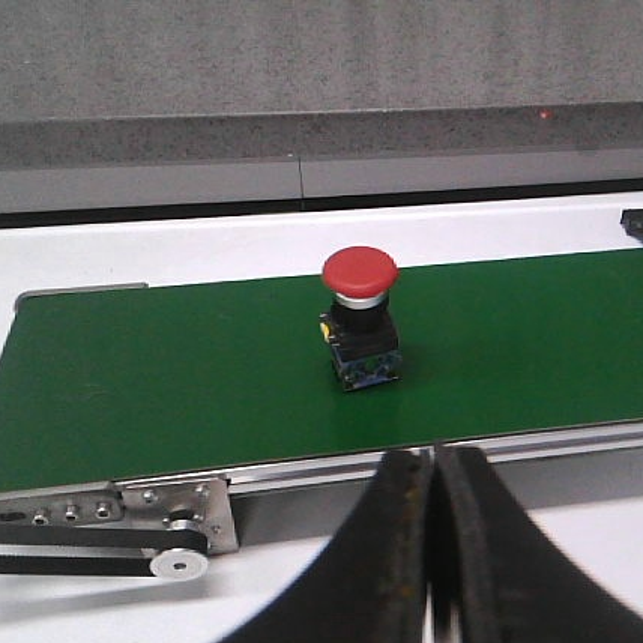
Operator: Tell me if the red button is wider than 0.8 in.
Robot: Yes
